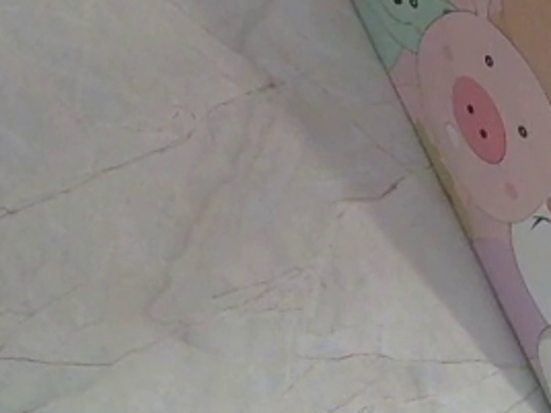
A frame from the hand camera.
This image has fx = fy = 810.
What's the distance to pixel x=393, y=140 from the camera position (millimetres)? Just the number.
284
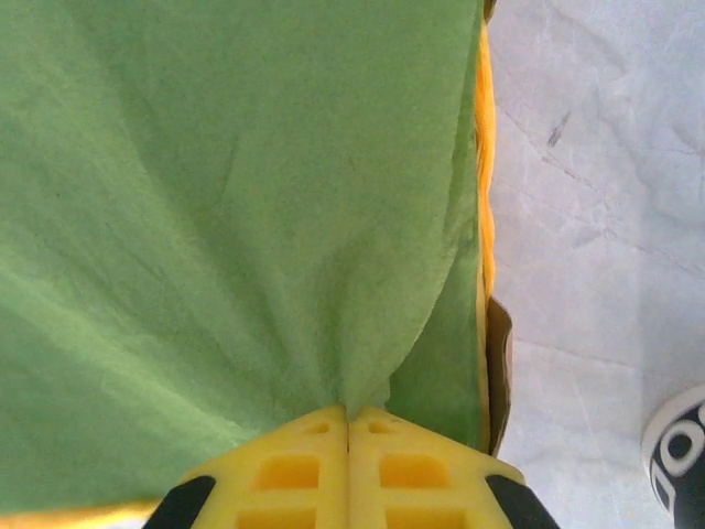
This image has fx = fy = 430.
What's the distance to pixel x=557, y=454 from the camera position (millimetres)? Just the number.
188
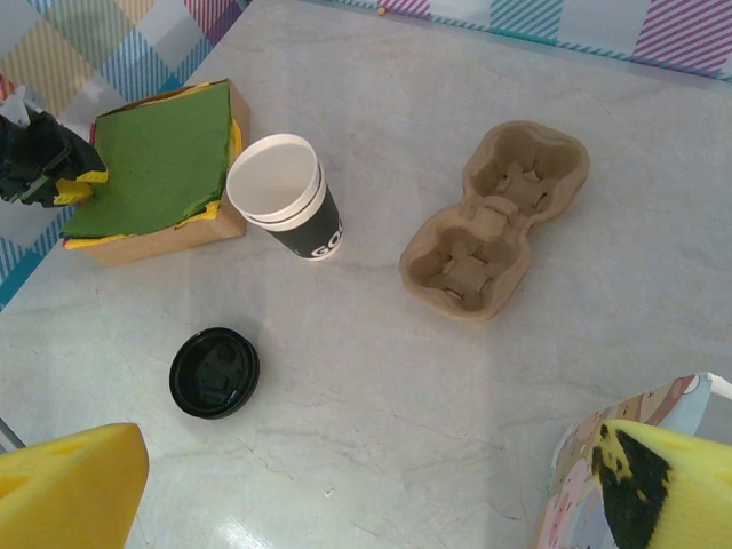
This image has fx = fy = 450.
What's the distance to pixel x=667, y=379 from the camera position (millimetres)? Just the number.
373
